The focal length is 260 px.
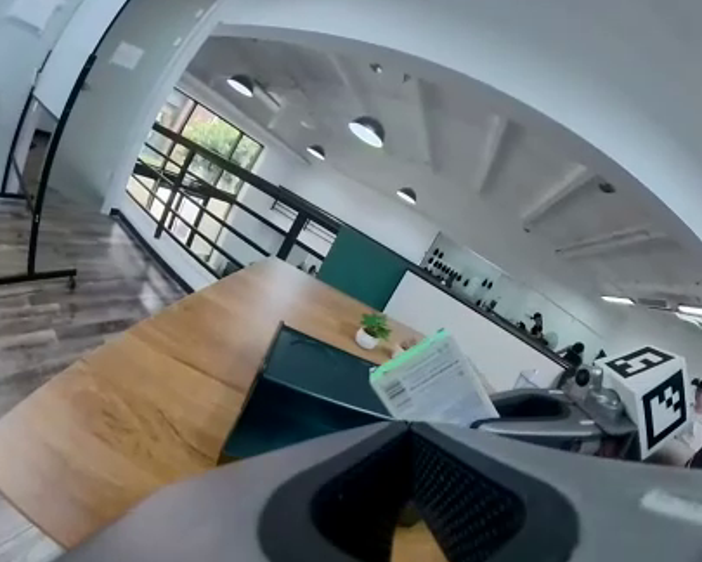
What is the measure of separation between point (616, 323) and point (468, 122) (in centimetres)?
590.6

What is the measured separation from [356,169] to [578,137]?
5.405m

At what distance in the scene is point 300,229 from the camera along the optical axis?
1.659 metres

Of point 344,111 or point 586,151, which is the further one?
point 344,111

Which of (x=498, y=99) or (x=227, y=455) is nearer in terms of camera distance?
(x=227, y=455)

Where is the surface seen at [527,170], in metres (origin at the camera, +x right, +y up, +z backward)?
(2.704, 1.792, -3.346)

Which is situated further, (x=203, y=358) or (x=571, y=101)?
(x=571, y=101)

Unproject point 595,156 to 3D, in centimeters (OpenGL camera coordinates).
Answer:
(139.5, 76.8, -104.6)

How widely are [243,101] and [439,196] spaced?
4571 millimetres

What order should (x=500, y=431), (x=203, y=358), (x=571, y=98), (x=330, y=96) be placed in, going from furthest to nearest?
(x=330, y=96), (x=571, y=98), (x=203, y=358), (x=500, y=431)

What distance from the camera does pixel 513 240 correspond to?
5.066 metres

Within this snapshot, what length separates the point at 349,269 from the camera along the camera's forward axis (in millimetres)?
1380

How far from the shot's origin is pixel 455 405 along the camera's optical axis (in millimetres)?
176

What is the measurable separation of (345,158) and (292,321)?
6.240 m

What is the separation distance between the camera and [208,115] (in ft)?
15.748

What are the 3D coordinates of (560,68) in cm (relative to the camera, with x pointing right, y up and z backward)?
(120.5, 135.1, -102.2)

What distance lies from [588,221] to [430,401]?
4.987 metres

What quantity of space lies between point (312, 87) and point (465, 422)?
574.1 cm

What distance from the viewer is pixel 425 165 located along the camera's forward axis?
207.55 inches

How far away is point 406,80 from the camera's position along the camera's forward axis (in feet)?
10.431

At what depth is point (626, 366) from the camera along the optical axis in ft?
0.478

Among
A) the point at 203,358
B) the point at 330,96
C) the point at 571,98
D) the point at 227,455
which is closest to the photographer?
the point at 227,455

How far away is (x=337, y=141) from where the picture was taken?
586.4 centimetres
